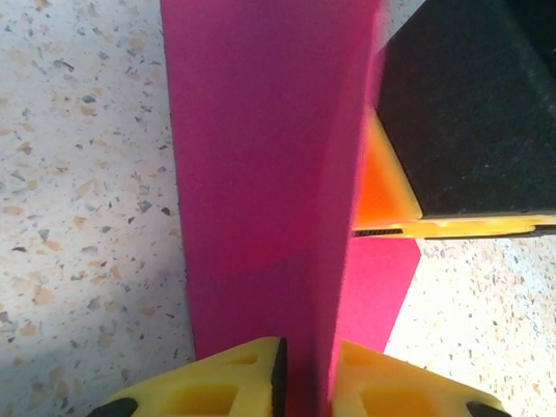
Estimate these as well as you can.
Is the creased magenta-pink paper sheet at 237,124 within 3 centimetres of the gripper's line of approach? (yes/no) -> No
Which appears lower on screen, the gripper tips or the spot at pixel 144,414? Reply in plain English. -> In the photo, the spot at pixel 144,414 appears lower than the gripper tips.
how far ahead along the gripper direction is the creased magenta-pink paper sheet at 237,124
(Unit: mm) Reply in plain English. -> Measured along the approach axis, the fingertips are short of the creased magenta-pink paper sheet at 237,124 by 59 millimetres.
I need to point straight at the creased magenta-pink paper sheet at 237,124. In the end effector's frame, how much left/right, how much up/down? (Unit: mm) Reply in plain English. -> The sideways and vertical offset from the gripper's axis to the creased magenta-pink paper sheet at 237,124 is 21 millimetres left and 39 millimetres up.
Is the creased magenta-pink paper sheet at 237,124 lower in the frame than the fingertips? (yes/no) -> No.
